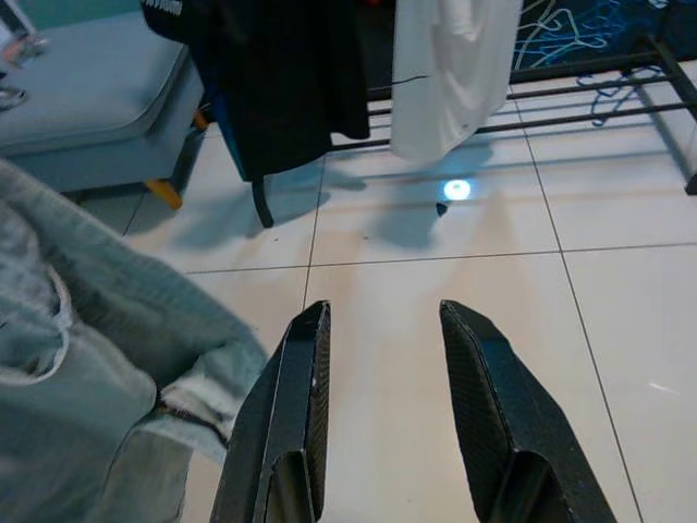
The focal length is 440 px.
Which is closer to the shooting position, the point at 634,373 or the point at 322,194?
the point at 634,373

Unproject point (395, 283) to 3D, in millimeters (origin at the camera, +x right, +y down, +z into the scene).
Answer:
(102, 73, 953)

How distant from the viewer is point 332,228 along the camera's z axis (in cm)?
108.4

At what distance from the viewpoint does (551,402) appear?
7.4 centimetres

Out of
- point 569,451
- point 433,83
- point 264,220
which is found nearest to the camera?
point 569,451

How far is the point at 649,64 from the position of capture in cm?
122.3

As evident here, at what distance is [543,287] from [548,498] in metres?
0.905

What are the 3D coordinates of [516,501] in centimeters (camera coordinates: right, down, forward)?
(2.7, 4.1, 7.0)

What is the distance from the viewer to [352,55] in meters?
0.910

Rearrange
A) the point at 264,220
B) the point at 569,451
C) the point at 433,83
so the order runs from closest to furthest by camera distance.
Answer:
1. the point at 569,451
2. the point at 433,83
3. the point at 264,220

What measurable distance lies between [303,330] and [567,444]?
0.168 feet

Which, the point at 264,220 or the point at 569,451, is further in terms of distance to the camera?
the point at 264,220

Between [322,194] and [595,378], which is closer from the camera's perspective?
[595,378]

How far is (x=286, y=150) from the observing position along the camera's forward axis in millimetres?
976

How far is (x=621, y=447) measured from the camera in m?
0.708

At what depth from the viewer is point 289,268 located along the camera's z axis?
3.374 ft

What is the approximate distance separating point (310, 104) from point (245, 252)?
0.390 m

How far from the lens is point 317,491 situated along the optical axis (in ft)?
0.247

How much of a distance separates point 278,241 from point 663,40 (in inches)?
41.22

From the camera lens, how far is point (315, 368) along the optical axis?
8.2 centimetres

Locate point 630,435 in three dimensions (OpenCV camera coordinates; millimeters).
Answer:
(461, 306, 715)

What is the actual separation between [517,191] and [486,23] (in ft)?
1.374

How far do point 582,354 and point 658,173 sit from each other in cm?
51.1
